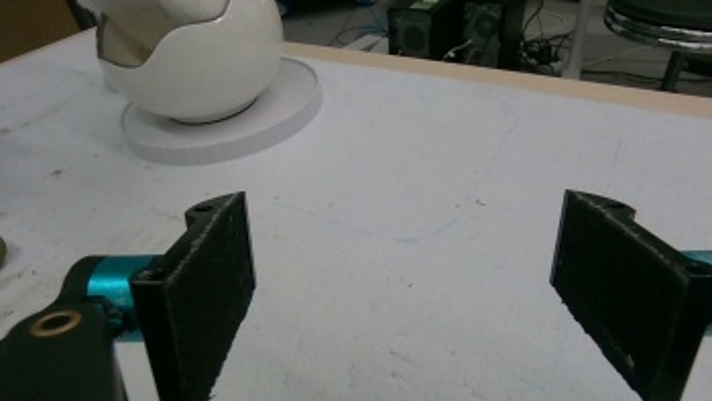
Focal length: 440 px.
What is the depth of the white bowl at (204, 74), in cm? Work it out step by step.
Physical span ≈ 12.0 cm
Opposite edges: (107, 77), (279, 52)
Span in pixels = √((279 − 107)² + (77 − 52)²) = 174 px
Depth = focal length × physical span / span in pixels = 440 × 12.0 / 174 = 30.3 cm
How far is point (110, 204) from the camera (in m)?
0.299
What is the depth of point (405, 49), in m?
1.535
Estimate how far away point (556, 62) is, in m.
1.777
